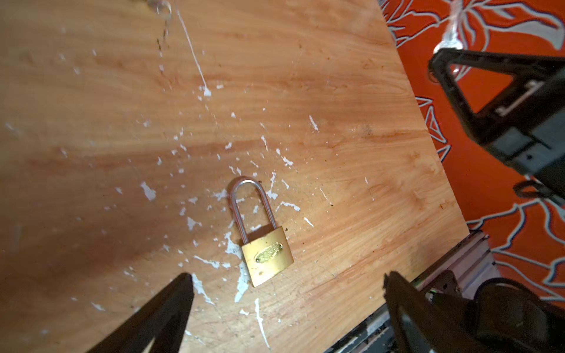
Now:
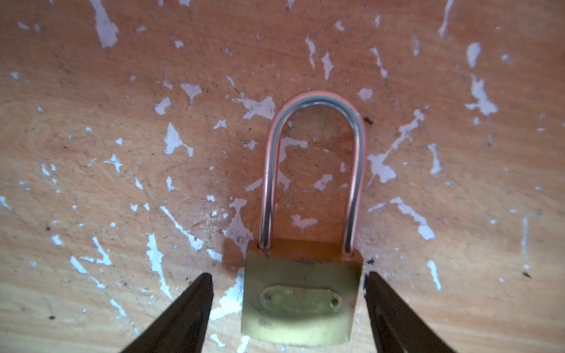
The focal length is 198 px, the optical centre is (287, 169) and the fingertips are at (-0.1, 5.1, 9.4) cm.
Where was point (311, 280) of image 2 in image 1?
[269, 242]
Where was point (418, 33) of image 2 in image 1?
[261, 152]
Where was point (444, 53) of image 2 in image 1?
[271, 154]
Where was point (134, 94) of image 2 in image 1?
[169, 212]
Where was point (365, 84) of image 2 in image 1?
[253, 171]
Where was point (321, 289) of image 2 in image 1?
[273, 243]
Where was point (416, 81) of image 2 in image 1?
[267, 164]
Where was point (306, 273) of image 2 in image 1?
[266, 240]
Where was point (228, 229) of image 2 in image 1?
[228, 249]
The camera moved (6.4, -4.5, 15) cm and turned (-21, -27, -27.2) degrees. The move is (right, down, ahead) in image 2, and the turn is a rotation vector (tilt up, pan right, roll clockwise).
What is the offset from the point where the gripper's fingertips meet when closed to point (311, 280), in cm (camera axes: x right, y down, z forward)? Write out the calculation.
Match in image 1: (269, 242)
Lens distortion: small
With the camera's turn undone = (269, 242) rotated by (21, 27, 27.2) degrees = (347, 175)
Disparity in y = 175 − 280 = -105 px
Pixels from centre = 175 − 169 = 6 px
Depth = (focal length × move down − pixels from centre × move ahead) / disparity = (198 × (-4.5) − 6 × 15) / (-105) = (-891 − 90) / (-105) = -981 / (-105) = 9.3 cm
Right of the camera ≈ 1.2 cm
Down from the camera ≈ 4.9 cm
From the fingertips = (right, down, depth) − fingertips = (1.2, 4.9, 9.3) − (-0.1, 5.1, 9.4) = (1.3, -0.2, -0.1) cm
Between the fingers? yes
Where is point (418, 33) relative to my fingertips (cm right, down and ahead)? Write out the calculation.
Match in image 1: (261, 152)
Lens distortion: small, but non-square pixels can throw off triangulation
Depth by eye ≈ 8.9 cm
Right of the camera ≈ 5.9 cm
Down from the camera ≈ -5.7 cm
From the fingertips = (right, down, depth) − fingertips = (5.9, -5.7, 8.9) − (-0.1, 5.1, 9.4) = (6.0, -10.8, -0.5) cm
Between the fingers? no
